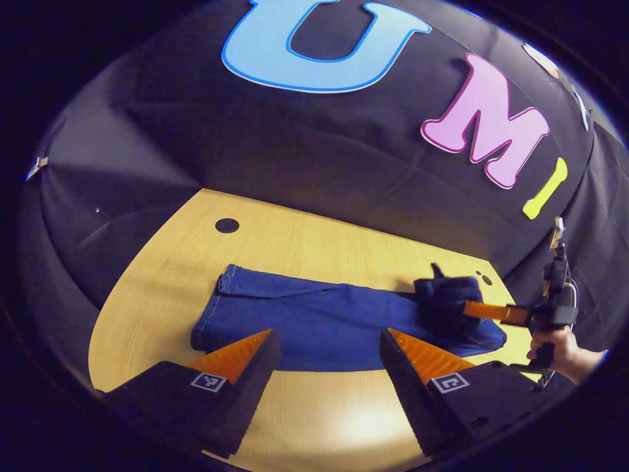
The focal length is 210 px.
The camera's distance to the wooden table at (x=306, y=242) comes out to 48.0cm.
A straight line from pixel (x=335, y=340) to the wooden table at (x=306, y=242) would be 25.7cm long.
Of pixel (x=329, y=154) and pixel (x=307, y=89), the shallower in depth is pixel (x=307, y=89).
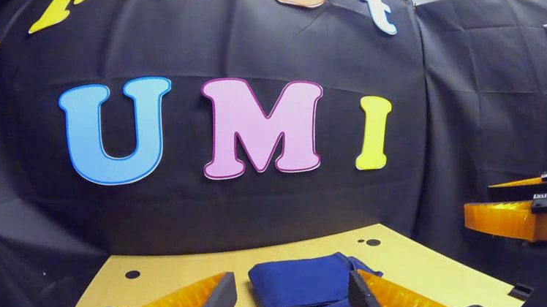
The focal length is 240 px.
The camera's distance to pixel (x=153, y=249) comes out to 48.2cm.
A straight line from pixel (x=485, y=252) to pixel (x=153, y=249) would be 101.0cm long.
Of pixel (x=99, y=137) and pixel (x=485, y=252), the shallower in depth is pixel (x=99, y=137).
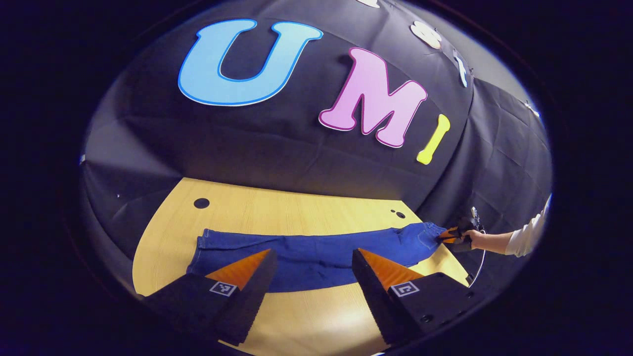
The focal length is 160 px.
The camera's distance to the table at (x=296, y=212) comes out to 52.1cm.
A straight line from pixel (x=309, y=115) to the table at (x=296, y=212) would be 34.6cm long.
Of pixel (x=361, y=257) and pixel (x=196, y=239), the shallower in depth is pixel (x=361, y=257).
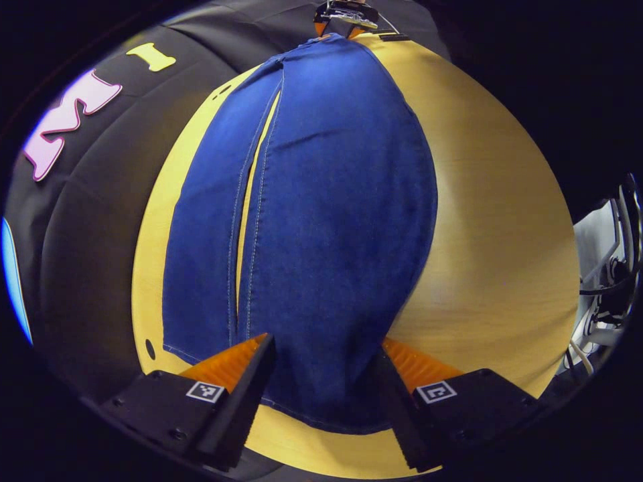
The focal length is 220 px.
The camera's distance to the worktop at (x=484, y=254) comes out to 11.5cm.
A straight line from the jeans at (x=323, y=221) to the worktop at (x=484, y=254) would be 12.5cm long.
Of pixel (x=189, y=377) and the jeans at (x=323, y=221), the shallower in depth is pixel (x=189, y=377).
